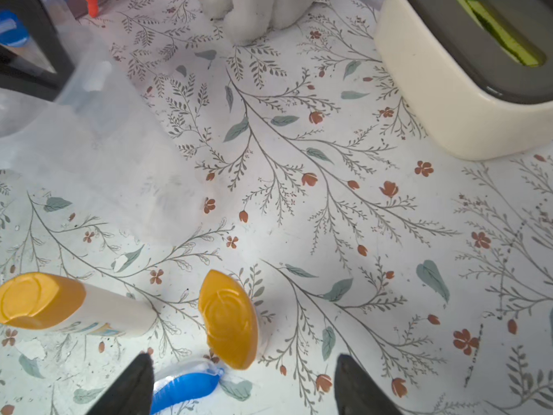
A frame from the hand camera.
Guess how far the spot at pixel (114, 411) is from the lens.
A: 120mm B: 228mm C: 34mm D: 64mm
D
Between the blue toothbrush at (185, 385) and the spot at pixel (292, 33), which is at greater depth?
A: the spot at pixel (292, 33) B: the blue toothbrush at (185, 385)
A
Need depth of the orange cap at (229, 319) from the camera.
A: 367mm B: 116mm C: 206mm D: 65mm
B
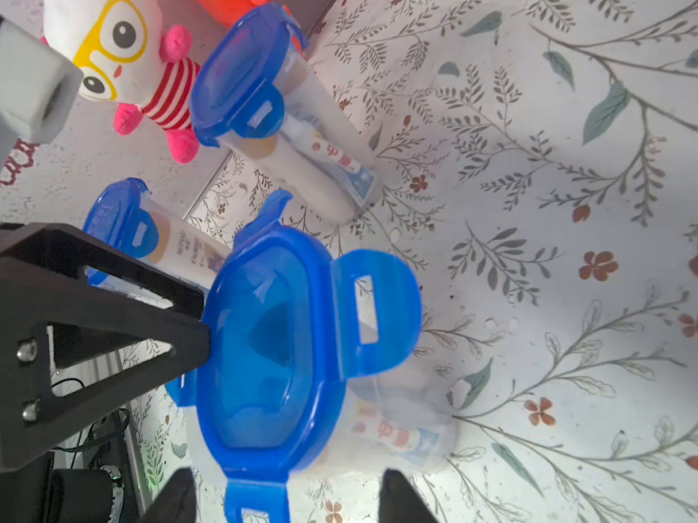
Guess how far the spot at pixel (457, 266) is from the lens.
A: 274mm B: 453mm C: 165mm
A
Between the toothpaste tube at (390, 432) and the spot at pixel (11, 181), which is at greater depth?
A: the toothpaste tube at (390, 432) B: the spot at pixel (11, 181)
B
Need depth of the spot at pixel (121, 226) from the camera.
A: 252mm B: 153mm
A
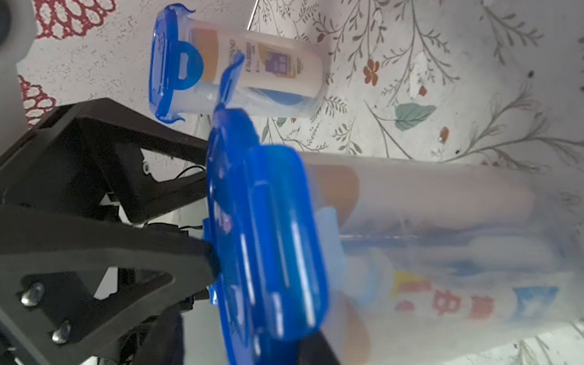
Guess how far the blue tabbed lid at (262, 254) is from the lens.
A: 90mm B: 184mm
A
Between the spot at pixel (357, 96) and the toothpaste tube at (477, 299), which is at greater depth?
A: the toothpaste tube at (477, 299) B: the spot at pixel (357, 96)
B
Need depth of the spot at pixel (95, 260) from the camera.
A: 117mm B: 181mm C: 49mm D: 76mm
A
